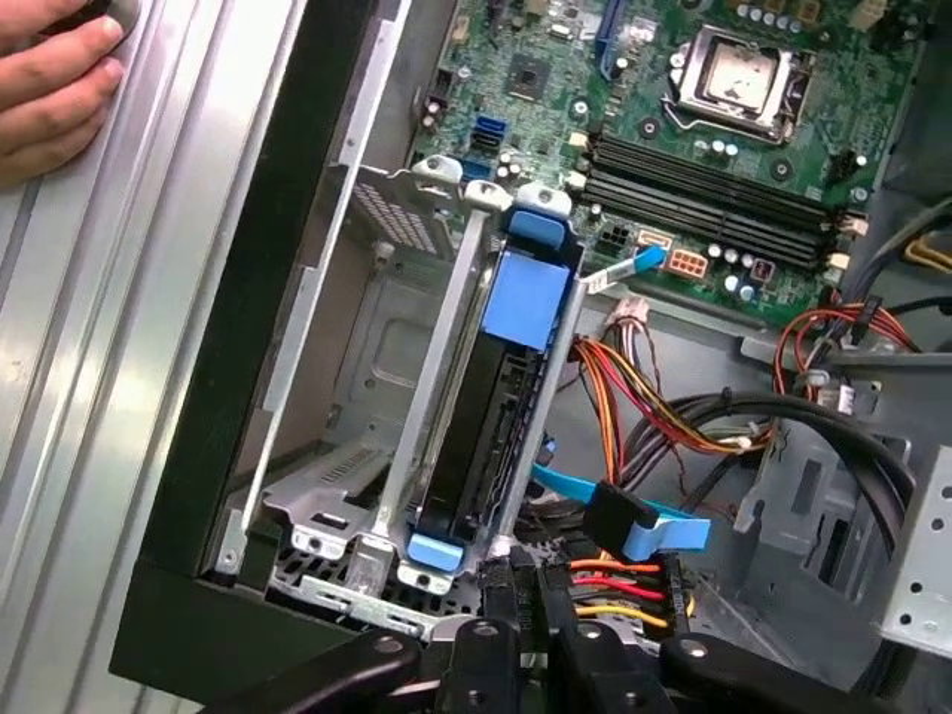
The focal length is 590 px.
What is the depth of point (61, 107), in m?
0.33
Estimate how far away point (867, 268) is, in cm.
31.6
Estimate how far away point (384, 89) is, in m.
0.18
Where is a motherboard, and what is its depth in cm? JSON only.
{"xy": [719, 133], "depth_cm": 32.5}
